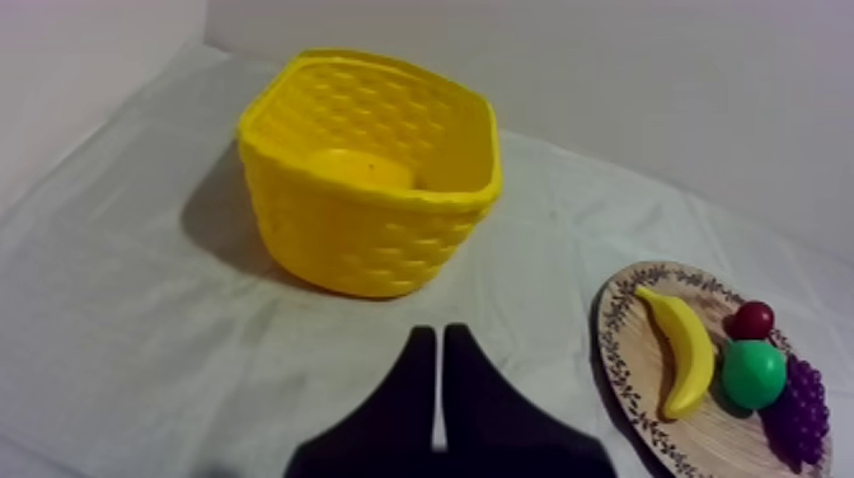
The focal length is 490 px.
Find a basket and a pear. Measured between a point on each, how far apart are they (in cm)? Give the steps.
Basket: pixel (355, 235), depth ≈ 32.1 cm
Pear: pixel (754, 371), depth ≈ 36.9 cm
Gap across the image ≈ 37.1 cm
Depth gap = 36.9 - 32.1 = 4.8 cm
Straight-line distance = √(gap across the image² + depth gap²) = √(37.1² + 4.8²) = 37.4 cm
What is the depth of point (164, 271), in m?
0.335
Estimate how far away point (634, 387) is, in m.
0.376
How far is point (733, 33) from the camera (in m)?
0.571
